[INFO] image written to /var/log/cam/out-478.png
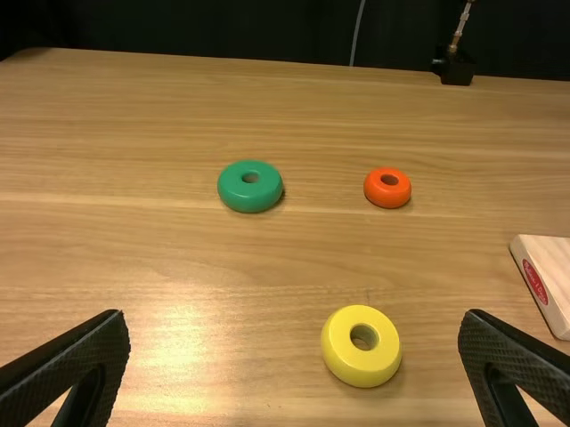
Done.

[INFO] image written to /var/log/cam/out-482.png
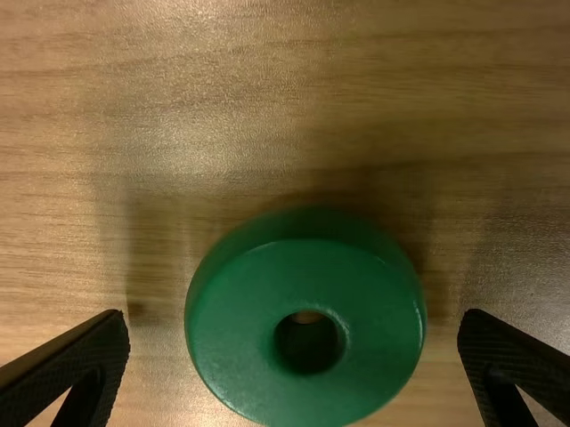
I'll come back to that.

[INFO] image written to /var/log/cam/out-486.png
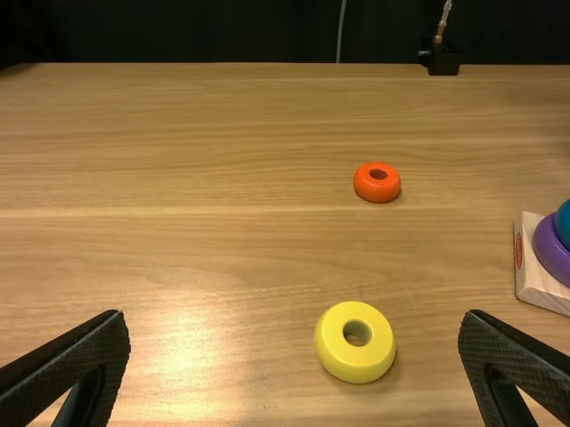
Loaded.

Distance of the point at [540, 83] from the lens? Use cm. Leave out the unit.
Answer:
53.0
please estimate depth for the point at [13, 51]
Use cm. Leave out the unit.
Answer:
54.6
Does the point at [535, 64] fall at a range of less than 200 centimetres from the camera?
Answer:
yes
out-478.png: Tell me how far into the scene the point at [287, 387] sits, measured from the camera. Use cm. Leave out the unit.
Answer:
20.1
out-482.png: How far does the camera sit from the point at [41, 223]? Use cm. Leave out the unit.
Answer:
9.0
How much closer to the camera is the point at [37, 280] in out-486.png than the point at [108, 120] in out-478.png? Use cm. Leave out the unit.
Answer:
15.1
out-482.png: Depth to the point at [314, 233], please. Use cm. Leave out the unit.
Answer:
7.2
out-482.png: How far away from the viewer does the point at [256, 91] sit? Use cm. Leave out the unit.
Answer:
7.9
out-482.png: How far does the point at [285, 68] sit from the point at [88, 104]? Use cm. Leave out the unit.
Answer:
4.7
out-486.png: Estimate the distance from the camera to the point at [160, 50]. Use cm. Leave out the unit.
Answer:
57.7
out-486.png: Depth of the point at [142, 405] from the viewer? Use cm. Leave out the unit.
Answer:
19.3
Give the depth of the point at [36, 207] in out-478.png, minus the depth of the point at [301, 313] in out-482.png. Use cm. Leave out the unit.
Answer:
19.8
